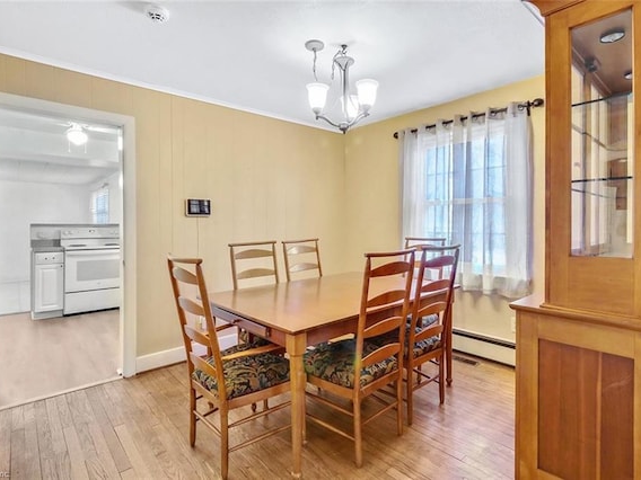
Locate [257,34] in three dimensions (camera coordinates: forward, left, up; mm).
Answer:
(2133, 367, 1216)

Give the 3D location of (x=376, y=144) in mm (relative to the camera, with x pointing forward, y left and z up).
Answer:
(3986, -628, 1063)

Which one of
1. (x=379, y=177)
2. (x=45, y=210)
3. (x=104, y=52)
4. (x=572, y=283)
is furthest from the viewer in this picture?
(x=45, y=210)

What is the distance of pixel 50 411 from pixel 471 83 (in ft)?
12.6

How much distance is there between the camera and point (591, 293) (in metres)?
1.21

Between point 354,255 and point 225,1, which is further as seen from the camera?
point 354,255

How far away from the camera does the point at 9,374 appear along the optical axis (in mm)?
2932

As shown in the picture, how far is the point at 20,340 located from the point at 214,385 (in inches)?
131

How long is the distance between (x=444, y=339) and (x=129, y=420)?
2051 millimetres

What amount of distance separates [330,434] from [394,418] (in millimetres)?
425

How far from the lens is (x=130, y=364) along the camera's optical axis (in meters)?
2.86

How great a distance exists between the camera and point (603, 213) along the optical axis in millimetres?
1256

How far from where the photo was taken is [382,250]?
3968 millimetres

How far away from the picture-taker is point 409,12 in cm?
189

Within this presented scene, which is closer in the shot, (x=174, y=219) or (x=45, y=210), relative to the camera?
(x=174, y=219)

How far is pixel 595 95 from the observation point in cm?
127

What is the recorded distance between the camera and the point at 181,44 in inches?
89.4

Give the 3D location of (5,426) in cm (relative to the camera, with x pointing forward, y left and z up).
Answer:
(220, 187, -111)

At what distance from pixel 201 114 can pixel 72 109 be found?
3.14 feet

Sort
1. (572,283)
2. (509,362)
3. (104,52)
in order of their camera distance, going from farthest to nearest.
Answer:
(509,362)
(104,52)
(572,283)

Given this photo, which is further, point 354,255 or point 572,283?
point 354,255

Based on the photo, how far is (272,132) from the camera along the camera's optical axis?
3.73 meters

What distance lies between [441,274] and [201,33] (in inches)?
98.0
